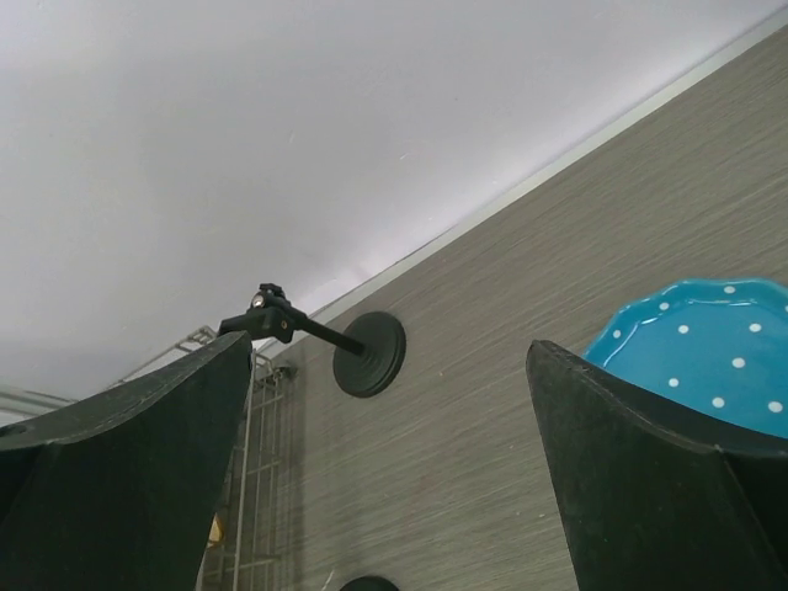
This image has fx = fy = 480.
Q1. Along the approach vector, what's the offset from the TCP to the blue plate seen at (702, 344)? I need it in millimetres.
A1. The forward offset of the blue plate from the gripper's fingertips along the tool axis is 128 mm.

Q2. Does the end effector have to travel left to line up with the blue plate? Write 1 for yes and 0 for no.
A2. 0

